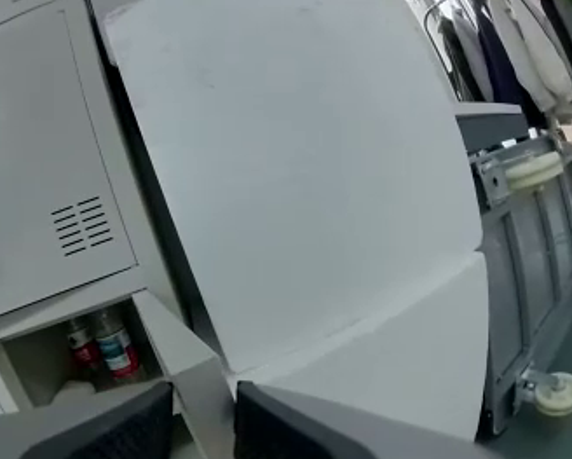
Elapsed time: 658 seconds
Depth-wise, the point at column 2, row 184 or the point at column 389, row 156: which comes first?
Answer: the point at column 2, row 184
depth of the point at column 178, row 67
No need to be exact.
Answer: 11 inches
What's the distance from my viewpoint to the locker bank at column 7, row 206? No need to be exact.
Answer: 8 inches
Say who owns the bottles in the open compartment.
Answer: The photo doesn't show who owns them, so I can't tell.
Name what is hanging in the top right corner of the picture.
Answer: Clothes
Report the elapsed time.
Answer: 658 seconds
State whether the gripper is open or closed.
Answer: Slightly open
